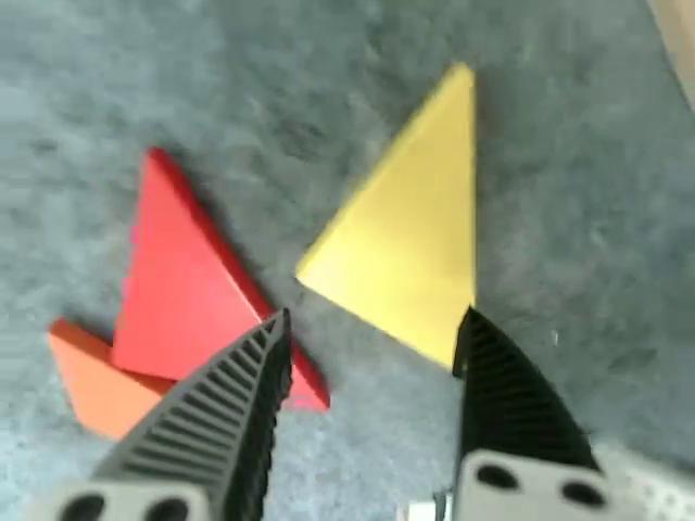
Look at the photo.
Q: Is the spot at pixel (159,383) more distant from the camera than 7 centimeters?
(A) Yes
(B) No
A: A
